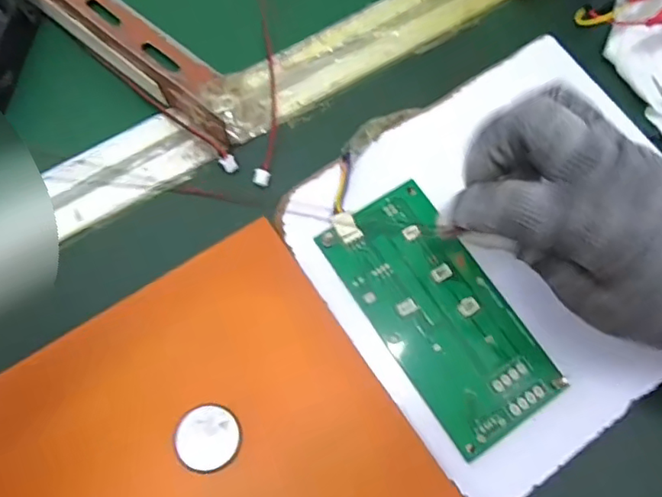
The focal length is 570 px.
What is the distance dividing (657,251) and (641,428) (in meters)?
0.181

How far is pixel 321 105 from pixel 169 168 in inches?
3.89

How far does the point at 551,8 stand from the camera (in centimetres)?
37.7

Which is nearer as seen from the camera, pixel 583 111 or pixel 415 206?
pixel 583 111

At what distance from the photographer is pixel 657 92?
344 millimetres

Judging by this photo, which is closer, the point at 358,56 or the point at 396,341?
the point at 396,341

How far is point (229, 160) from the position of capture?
0.332 m

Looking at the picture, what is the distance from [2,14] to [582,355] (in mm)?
389

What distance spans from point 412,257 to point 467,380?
0.068m

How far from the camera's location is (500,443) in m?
0.270

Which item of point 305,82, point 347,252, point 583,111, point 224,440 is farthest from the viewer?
point 305,82

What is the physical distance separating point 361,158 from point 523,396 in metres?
0.150

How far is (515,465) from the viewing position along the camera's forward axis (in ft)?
0.879

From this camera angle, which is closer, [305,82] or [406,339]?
[406,339]

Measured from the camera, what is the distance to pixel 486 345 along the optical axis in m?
0.284

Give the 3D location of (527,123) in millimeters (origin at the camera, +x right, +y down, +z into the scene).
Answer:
(75, -48, 216)

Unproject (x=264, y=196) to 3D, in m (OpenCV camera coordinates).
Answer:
(-0.038, -0.030, 0.330)

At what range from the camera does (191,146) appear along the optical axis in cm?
34.0

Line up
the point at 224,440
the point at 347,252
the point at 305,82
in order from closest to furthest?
the point at 224,440 → the point at 347,252 → the point at 305,82

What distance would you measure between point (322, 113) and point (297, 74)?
3.1 centimetres

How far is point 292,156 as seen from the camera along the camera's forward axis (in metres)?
0.341

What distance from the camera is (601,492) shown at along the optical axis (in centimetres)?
32.6

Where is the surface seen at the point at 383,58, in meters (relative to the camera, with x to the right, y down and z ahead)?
(0.034, -0.123, 0.367)
